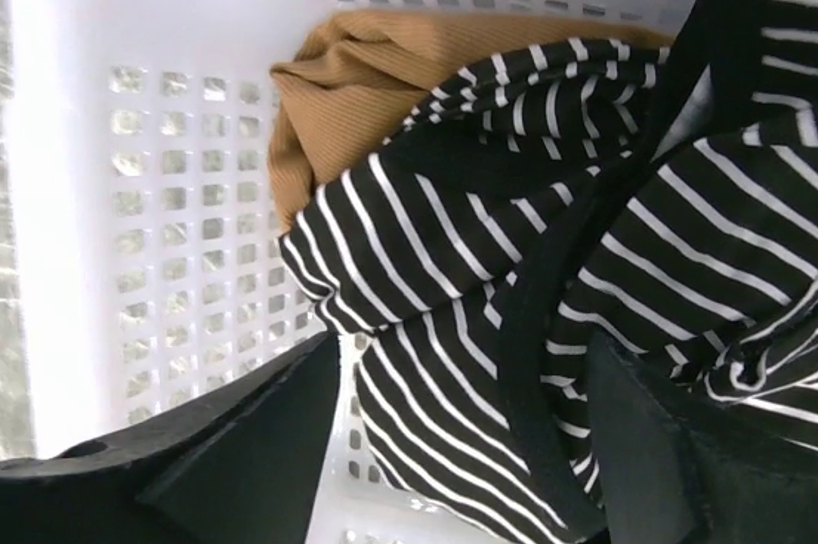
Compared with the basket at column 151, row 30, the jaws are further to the right in the image.
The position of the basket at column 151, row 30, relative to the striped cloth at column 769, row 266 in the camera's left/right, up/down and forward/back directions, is 14.7 centimetres left, 5.9 centimetres up and 1.0 centimetres forward.
